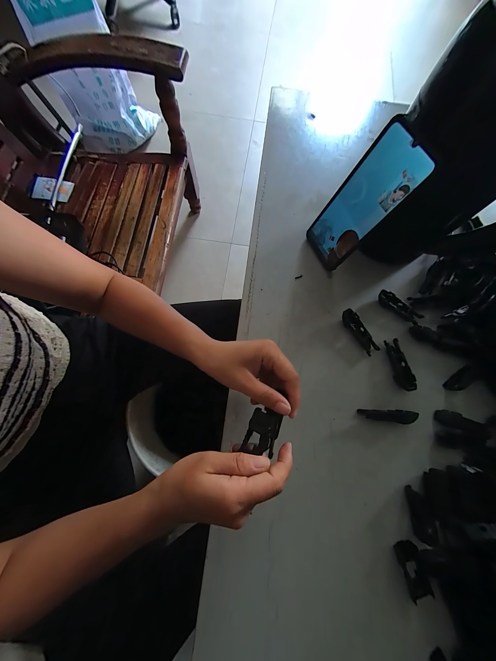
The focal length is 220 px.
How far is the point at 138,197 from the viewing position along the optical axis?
0.708 metres

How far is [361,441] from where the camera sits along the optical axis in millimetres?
296

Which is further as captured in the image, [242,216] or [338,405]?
[242,216]

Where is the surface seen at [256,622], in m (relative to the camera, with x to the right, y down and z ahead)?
(0.010, 0.318, 0.239)

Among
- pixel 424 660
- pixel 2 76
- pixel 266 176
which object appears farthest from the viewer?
pixel 2 76

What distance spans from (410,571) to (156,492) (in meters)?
0.308

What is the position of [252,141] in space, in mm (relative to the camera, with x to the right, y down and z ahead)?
(27, -1042, 1214)

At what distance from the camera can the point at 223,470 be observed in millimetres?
194

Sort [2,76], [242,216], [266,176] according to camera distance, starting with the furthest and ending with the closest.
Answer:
[242,216] > [2,76] > [266,176]

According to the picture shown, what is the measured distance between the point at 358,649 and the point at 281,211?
58.3 centimetres

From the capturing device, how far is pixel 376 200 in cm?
26.4

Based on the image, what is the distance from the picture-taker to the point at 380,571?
10.16 inches

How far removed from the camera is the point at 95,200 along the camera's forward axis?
28.42 inches

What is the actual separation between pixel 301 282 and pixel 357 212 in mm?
116

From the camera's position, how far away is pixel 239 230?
1.109m

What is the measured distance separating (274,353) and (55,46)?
1.017m

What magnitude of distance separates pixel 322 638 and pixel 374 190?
51.2 cm

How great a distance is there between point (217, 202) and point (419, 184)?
1025 mm

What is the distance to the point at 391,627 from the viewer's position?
0.803 ft

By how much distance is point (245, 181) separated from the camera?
1268 mm

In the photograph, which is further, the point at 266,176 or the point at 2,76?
the point at 2,76

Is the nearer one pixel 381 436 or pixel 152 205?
pixel 381 436

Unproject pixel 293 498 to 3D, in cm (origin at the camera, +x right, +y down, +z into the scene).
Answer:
(5.7, 21.2, 27.7)
